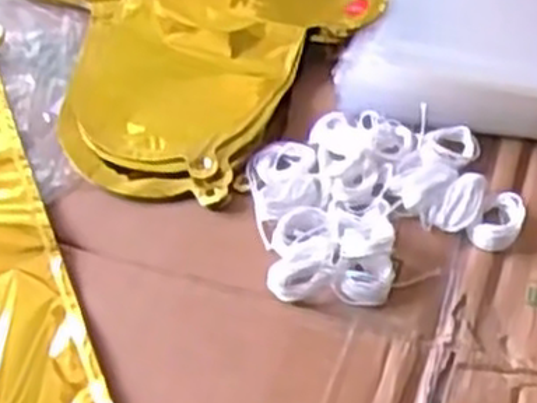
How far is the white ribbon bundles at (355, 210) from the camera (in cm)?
47.1
